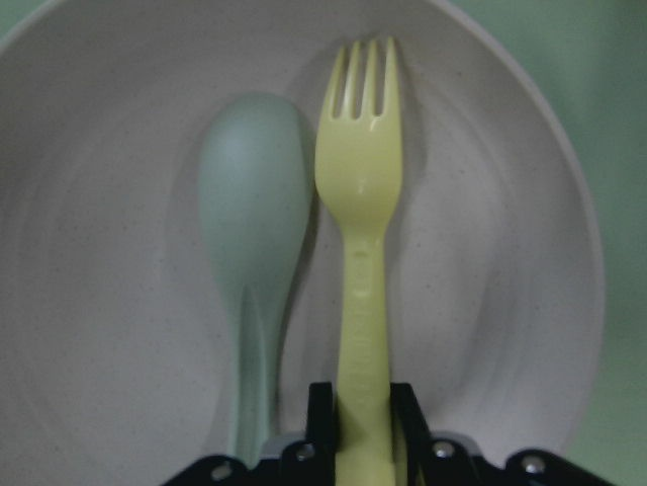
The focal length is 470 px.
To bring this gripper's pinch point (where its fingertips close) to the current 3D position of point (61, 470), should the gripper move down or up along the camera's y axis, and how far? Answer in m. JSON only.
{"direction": "down", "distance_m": 0.019}

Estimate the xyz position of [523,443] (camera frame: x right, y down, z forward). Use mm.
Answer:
(61, 61, 144)

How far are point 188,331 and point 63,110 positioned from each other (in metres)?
0.080

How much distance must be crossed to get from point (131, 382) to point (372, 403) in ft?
0.271

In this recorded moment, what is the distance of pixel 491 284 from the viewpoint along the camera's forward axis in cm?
15.3

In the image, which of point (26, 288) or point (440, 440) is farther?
point (26, 288)

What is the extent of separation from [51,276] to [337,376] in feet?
0.331

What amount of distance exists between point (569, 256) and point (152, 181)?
0.424ft

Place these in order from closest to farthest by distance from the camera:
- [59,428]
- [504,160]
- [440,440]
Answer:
1. [440,440]
2. [504,160]
3. [59,428]

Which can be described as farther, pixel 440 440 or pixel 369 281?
pixel 369 281

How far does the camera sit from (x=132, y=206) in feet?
0.500

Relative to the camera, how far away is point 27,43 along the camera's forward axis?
0.125 m

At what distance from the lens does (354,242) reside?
0.146 meters

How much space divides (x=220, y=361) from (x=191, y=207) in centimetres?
5.3

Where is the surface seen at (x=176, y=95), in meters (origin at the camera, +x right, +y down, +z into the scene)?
(-0.047, -0.047, 0.148)

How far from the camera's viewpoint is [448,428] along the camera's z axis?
158mm

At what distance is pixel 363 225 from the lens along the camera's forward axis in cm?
14.4

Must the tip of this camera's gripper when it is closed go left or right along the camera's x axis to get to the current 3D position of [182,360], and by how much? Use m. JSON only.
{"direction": "left", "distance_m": 0.060}

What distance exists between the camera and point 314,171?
0.149 meters

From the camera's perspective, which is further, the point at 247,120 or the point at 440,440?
the point at 247,120

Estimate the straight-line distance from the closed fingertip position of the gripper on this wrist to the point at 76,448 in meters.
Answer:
0.100

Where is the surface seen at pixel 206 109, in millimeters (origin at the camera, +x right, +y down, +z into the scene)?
(-37, -43, 149)

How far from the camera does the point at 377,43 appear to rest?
0.456 ft

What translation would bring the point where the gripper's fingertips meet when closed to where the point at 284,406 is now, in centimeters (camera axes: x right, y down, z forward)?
(-2.6, -0.2, 0.0)

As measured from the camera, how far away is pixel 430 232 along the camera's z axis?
152 mm

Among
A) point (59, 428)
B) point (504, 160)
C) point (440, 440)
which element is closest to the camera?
point (440, 440)
